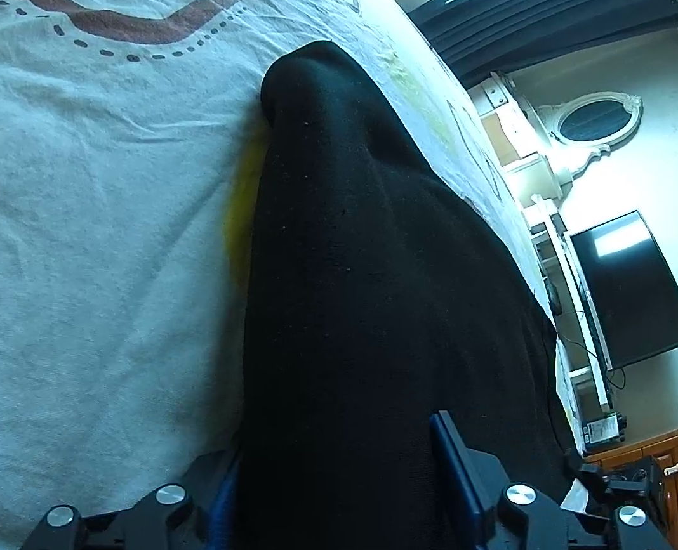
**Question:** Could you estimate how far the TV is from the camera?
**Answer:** 150.2 centimetres

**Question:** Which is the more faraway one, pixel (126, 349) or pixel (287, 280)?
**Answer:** pixel (287, 280)

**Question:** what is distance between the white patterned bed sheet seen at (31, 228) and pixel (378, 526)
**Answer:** 11.6 centimetres

